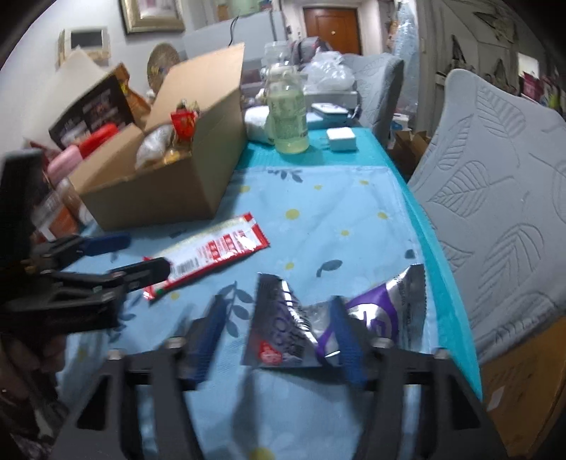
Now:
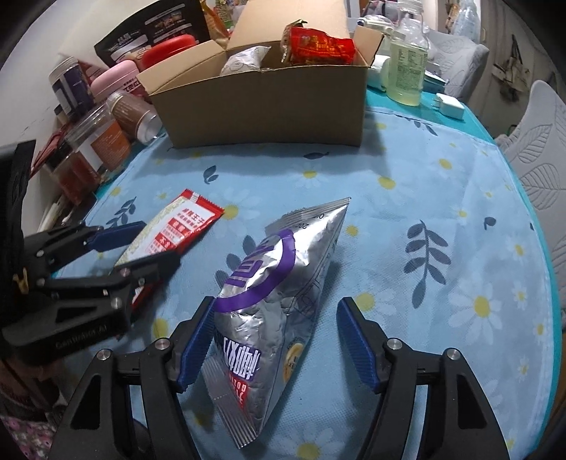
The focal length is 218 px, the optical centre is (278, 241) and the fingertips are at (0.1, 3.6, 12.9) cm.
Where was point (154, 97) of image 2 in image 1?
[80, 196]
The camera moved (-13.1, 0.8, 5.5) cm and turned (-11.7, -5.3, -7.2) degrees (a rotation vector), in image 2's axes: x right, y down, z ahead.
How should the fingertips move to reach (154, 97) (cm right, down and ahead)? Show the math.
Match in image 1: (80, 196)
Lens distortion: too large to triangulate
Depth by eye ~ 17.5 cm
Right of the camera ~ -13.9 cm
Down from the camera ~ -16.2 cm
From the fingertips = (right, down, depth) - fingertips = (-13.9, -16.2, 17.5) - (0.1, 3.6, 12.9) = (-14.0, -19.8, 4.6) cm
Is that point where the fingertips would close? no
